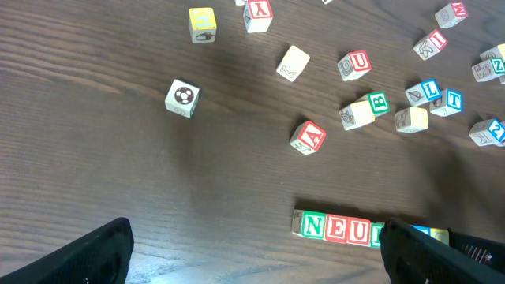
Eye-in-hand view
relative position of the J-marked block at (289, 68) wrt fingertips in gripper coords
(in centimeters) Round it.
Right 5 cm, up 1 cm, forward 28 cm.
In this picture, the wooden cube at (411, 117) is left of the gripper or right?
Right.
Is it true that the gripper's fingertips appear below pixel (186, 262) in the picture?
No.
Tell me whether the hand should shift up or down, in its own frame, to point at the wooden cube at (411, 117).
Down.
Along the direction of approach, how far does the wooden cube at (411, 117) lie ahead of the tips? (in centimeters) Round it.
27 cm.
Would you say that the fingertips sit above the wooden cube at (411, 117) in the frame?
No.
